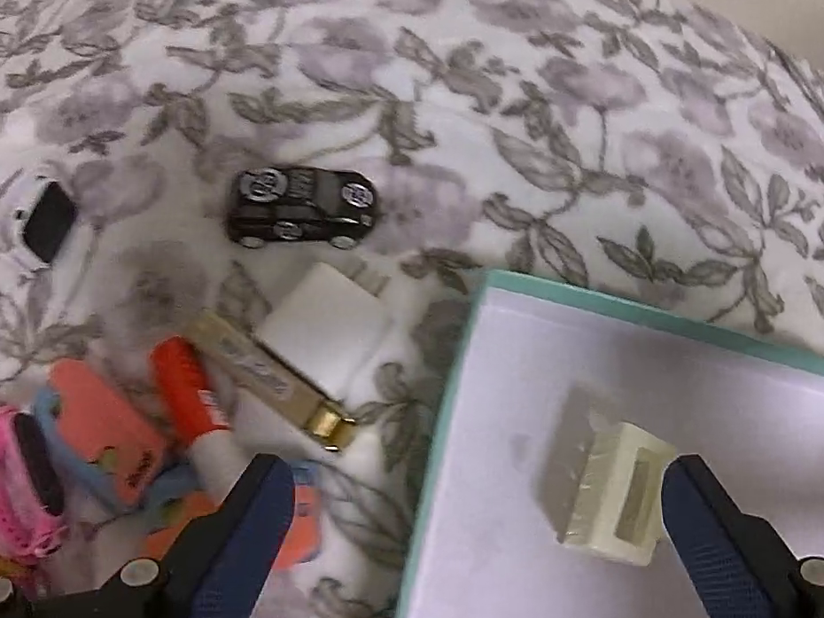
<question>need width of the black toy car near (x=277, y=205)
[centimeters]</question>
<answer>approximately 3.3 cm</answer>
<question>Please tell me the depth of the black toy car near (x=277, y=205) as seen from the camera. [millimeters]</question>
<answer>approximately 222 mm</answer>
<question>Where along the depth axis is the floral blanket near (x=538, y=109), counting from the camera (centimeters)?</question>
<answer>approximately 29.5 cm</answer>
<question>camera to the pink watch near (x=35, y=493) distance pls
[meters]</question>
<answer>approximately 0.154 m</answer>
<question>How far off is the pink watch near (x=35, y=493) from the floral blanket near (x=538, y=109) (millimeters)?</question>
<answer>approximately 314 mm</answer>
